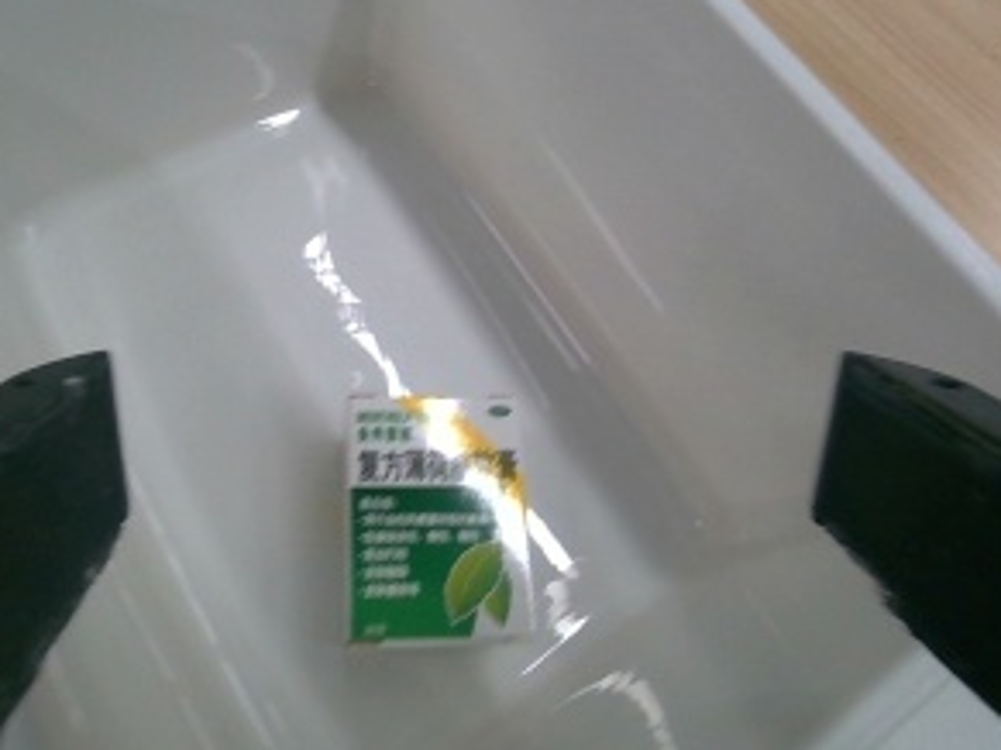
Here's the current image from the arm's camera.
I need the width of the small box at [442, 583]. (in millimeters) 50 mm
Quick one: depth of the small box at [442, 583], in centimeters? 20.0 cm
